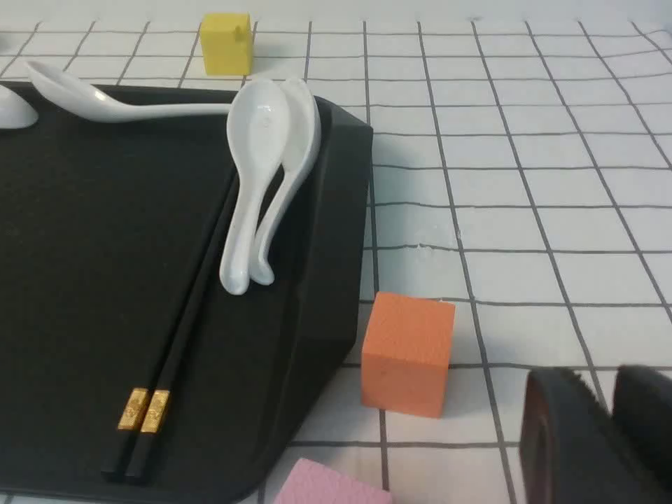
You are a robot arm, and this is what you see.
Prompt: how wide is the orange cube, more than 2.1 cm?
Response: Yes.

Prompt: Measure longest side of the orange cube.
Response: I'd put the orange cube at 5.0 cm.

